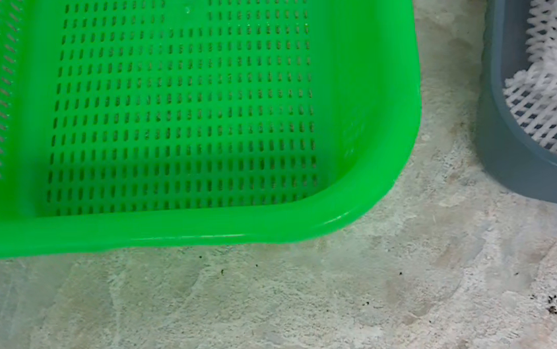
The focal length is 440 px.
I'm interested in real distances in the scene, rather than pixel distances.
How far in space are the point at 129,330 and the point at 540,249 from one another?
0.247m

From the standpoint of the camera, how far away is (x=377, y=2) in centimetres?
21.3

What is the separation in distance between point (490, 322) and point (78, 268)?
0.803 ft

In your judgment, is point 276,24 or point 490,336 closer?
point 490,336

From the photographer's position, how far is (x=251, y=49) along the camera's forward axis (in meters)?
0.322

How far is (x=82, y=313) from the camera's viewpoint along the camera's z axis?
272 mm

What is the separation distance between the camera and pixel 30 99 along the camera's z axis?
32.6 centimetres

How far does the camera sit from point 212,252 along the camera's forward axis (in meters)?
0.274

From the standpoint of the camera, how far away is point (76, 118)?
12.66 inches

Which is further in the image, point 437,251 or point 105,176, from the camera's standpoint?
point 105,176

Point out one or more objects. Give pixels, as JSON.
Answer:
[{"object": "blue bin", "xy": [492, 105]}]

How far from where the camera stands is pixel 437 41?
1.014 ft

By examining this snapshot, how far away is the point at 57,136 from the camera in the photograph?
1.042ft

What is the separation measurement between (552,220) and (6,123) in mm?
339

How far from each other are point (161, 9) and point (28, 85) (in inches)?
3.80

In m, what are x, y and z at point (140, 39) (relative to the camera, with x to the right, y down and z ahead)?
(-0.089, -0.082, 0.337)

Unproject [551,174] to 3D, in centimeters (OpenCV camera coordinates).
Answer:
(14.3, 0.0, 21.3)

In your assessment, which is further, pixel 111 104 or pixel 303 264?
pixel 111 104
